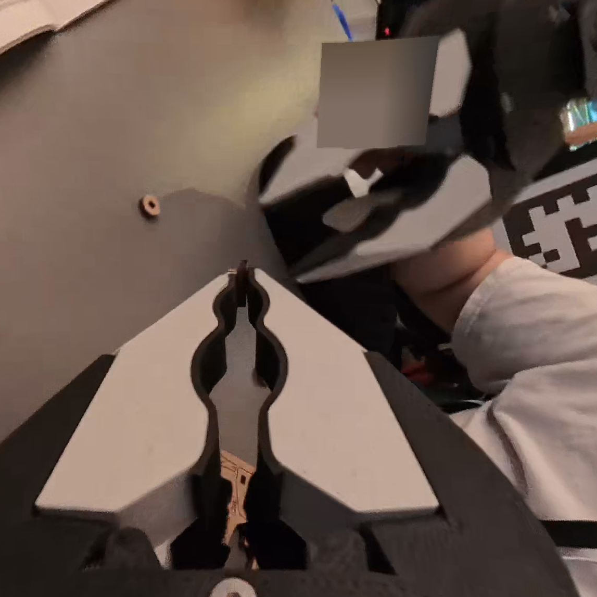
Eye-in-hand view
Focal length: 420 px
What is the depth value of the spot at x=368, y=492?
0.068 meters
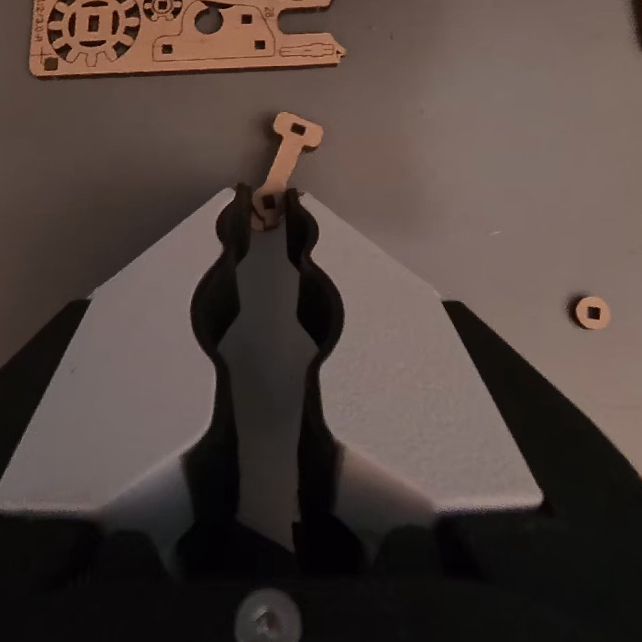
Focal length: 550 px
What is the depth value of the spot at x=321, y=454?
0.075 meters
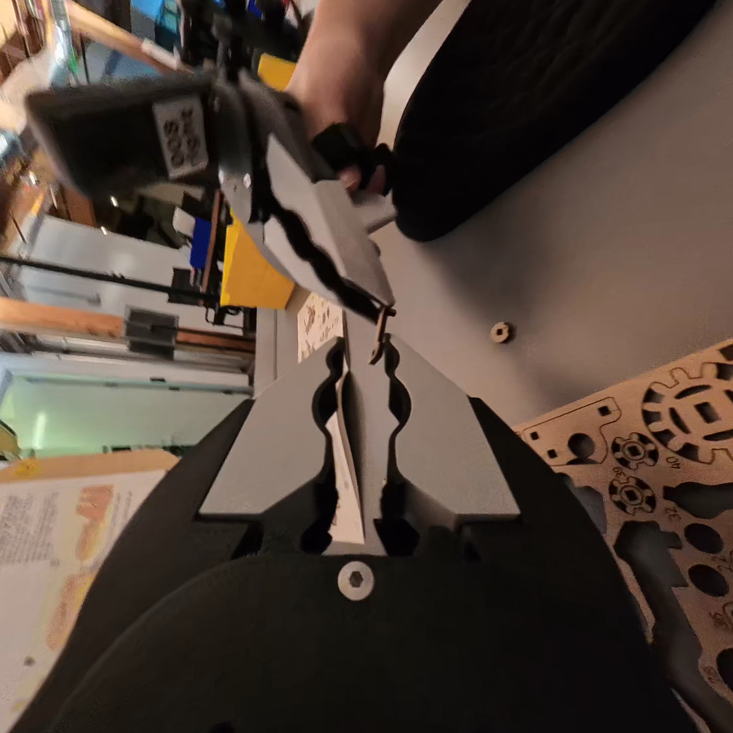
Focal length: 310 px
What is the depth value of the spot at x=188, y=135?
0.180 meters
